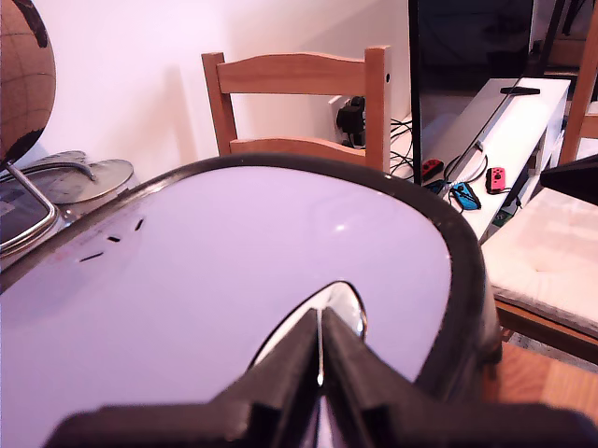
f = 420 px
Question: the camera and the surface at <316, 327> less than 70 mm apart? Return JSON.
Answer: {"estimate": false}

Question: Relative to the camera, is the surface at <290, 351> nearer than the surface at <364, 412>? Return JSON.
Answer: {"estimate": false}

Question: how far is the surface at <290, 351> from the surface at <409, 395> in real life
In millimetres, please. No need to be exact. Return JSON.
Answer: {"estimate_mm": 31}

